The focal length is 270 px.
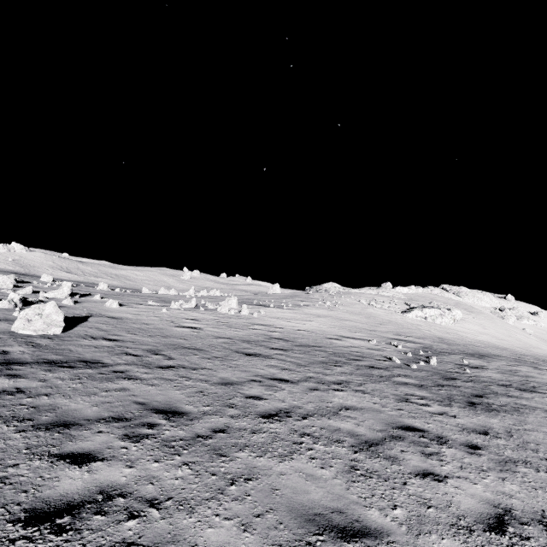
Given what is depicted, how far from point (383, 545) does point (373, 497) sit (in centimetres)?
86

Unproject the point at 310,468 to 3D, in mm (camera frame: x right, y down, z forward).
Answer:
(626, 3286, 4602)

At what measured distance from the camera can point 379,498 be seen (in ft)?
13.5

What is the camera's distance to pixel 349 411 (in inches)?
289

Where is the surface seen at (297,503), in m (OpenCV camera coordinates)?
(0.34, 3.17, 3.77)

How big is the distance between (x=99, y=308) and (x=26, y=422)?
16.5 meters

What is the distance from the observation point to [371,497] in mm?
4113

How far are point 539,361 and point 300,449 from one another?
3151 centimetres

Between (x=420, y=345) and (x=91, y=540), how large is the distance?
23627mm

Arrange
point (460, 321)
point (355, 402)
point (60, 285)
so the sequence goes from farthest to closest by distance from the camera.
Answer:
point (460, 321), point (60, 285), point (355, 402)

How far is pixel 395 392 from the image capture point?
9594 millimetres

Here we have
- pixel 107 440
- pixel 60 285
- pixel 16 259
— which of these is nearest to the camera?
pixel 107 440

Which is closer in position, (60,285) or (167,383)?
(167,383)

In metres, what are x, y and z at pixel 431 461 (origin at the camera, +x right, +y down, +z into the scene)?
(3.11, 3.72, 5.40)

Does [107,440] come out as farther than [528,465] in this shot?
No

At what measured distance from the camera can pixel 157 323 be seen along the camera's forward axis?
16.5 metres

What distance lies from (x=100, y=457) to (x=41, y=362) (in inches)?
206

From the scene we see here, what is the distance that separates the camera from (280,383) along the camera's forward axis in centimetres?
885

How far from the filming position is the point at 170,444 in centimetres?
469

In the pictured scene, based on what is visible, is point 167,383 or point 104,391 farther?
point 167,383

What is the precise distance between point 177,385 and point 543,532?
742 cm

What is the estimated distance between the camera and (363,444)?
5.70 meters

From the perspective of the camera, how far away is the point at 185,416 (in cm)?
577
